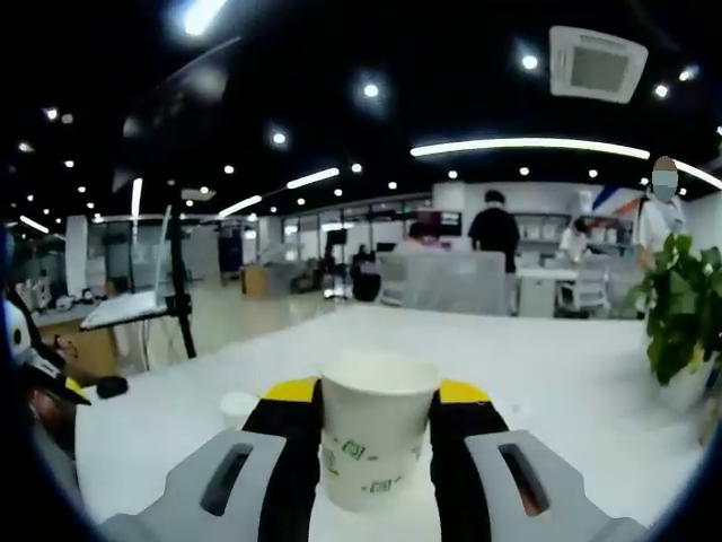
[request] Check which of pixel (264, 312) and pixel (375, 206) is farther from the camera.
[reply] pixel (375, 206)
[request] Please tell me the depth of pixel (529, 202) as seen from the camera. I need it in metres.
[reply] 3.91
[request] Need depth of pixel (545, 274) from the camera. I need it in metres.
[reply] 2.20
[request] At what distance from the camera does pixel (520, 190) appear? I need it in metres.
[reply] 3.99
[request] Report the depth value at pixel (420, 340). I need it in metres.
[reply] 0.67
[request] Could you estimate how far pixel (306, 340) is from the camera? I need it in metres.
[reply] 0.68
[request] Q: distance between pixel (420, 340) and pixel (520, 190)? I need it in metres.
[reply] 4.80
